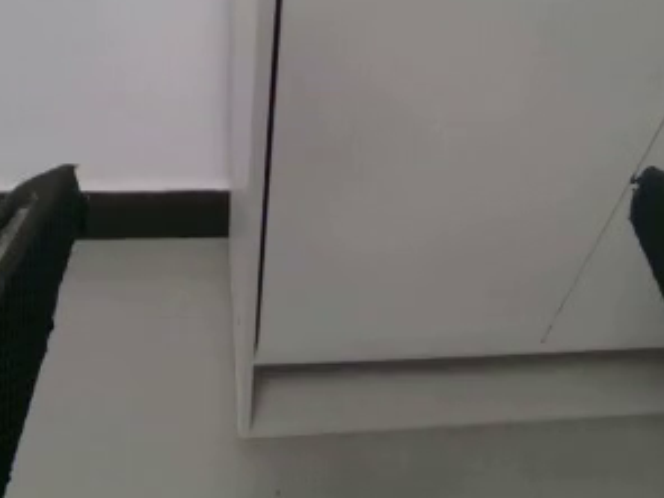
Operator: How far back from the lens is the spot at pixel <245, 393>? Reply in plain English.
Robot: The distance from the camera to the spot at pixel <245, 393> is 0.496 m.
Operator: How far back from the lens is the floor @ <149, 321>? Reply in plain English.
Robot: The distance from the camera to the floor @ <149, 321> is 0.599 m.
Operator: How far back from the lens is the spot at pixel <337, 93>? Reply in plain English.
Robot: The distance from the camera to the spot at pixel <337, 93> is 0.318 m.
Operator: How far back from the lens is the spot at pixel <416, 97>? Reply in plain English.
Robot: The distance from the camera to the spot at pixel <416, 97> is 0.328 m.
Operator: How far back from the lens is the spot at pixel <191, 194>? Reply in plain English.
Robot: The distance from the camera to the spot at pixel <191, 194> is 0.616 m.
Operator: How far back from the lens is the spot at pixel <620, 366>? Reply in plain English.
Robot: The distance from the camera to the spot at pixel <620, 366> is 0.634 m.
